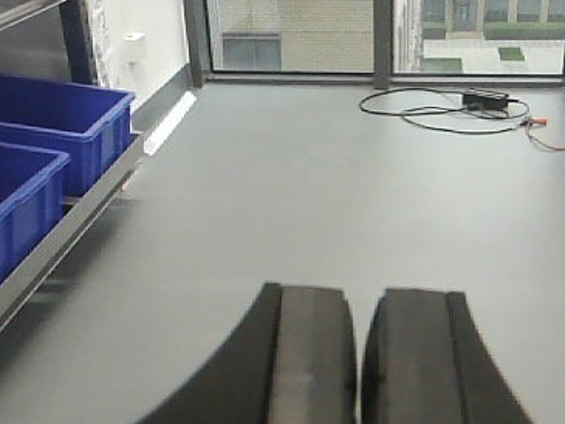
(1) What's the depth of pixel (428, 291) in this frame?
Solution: 12.0 cm, roughly.
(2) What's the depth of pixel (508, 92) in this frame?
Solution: 312.2 cm, roughly.
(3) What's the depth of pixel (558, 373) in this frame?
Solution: 150.3 cm, roughly.
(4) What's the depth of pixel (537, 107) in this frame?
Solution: 292.5 cm, roughly.
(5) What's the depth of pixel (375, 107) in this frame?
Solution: 304.5 cm, roughly.
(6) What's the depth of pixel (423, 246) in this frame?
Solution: 199.7 cm, roughly.
